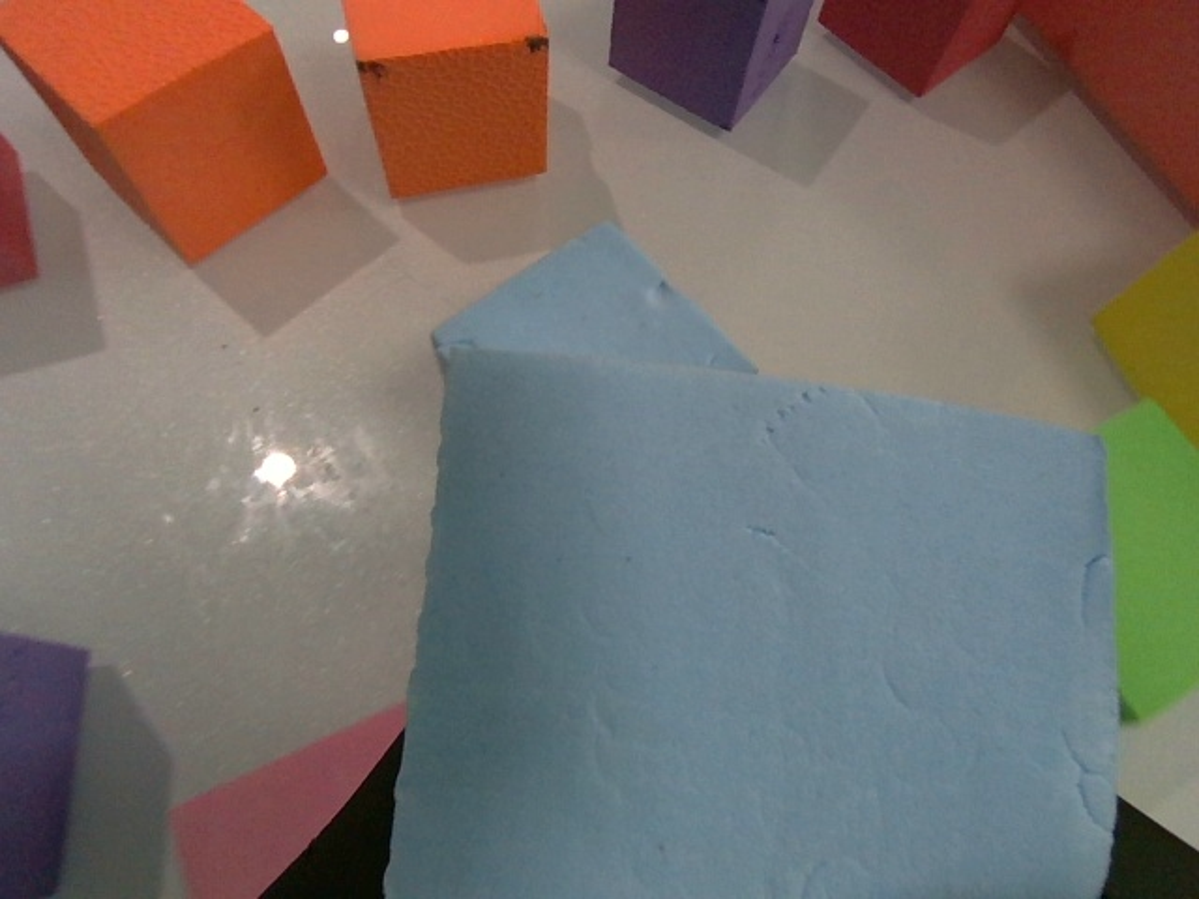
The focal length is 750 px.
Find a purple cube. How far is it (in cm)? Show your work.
Position in the image: (709, 55)
Edges: (611, 64), (784, 64)
Apparent span = 784 - 611 = 173 px
Actual span ≈ 7.0 cm
Depth = focal length · actual span / apparent span = 750 · 7.0 / 173 = 30.3 cm
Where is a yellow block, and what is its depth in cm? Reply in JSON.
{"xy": [1147, 326], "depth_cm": 25.4}
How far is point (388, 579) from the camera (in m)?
0.227
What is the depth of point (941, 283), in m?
0.285
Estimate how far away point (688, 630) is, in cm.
6.0
